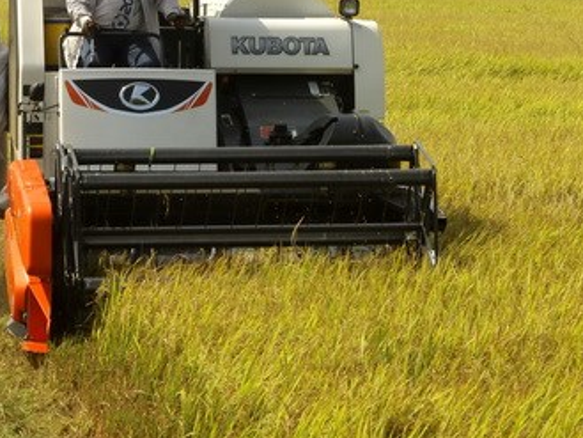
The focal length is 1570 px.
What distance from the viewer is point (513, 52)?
2182cm

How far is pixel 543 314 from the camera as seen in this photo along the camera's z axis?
6041 millimetres

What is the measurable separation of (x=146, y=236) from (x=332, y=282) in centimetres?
89

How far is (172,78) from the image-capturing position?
7.62 metres

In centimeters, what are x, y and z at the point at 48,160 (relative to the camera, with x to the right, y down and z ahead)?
(-121, -29, 779)

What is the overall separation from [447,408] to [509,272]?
77.1 inches

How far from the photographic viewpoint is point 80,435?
5.79 metres

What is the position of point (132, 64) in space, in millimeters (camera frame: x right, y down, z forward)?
(-801, -775, 7850)

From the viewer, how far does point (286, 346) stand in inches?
215

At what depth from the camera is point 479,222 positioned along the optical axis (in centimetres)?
832

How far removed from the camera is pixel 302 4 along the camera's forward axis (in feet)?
28.6

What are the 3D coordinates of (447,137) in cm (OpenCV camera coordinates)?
(122, -64, 1234)

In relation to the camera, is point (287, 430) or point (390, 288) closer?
point (287, 430)

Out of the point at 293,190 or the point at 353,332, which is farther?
the point at 293,190

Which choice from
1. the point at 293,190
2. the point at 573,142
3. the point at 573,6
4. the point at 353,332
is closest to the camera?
the point at 353,332

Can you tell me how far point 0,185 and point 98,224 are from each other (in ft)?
7.49

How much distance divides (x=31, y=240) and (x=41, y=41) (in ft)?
6.11

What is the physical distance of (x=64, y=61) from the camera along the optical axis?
8122 millimetres

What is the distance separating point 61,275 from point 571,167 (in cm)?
482

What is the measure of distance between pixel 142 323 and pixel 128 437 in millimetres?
583

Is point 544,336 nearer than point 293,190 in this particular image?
Yes

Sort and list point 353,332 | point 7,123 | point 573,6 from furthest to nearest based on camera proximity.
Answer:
point 573,6 > point 7,123 > point 353,332

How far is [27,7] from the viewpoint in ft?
26.4
